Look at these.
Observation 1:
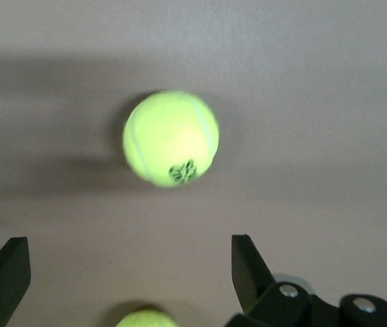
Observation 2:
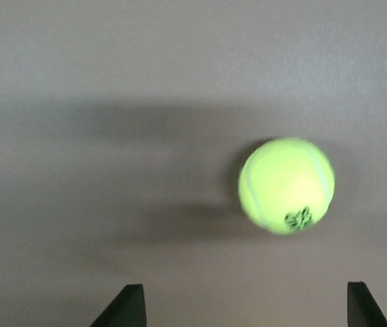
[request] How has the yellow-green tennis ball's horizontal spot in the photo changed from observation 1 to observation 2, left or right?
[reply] Right
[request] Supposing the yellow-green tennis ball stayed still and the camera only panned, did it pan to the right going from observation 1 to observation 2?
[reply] No
